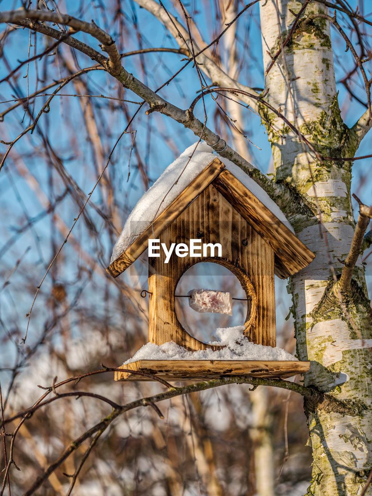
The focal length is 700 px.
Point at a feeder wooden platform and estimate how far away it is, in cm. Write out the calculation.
Pixel: (210, 369)
Edge pixels: (115, 372), (308, 367)
Apparent span = √((308 - 115)² + (372 - 367)²) = 193 px
True span ≈ 21.3 cm
Distance from the camera = focal length × true span / apparent span = 700 × 21.3 / 193 = 77.3 cm
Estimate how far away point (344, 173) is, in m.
0.910
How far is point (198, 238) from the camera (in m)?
0.844
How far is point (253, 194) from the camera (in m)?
0.831
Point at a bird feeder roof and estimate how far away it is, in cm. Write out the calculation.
Pixel: (188, 189)
Edge pixels: (137, 203), (285, 216)
Apparent span = √((285 - 137)² + (216 - 203)²) = 149 px
True span ≈ 17.6 cm
Distance from the camera = focal length × true span / apparent span = 700 × 17.6 / 149 = 82.7 cm
